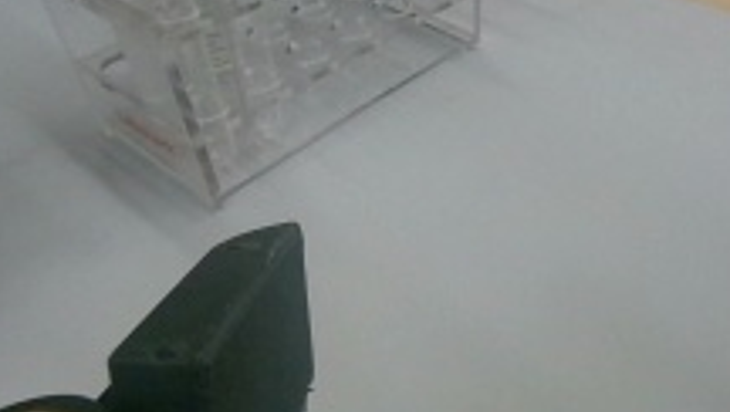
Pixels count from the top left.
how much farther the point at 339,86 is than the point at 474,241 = 72 mm
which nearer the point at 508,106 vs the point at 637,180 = The point at 637,180
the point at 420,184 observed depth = 288 mm
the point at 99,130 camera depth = 334 mm
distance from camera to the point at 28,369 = 241 mm
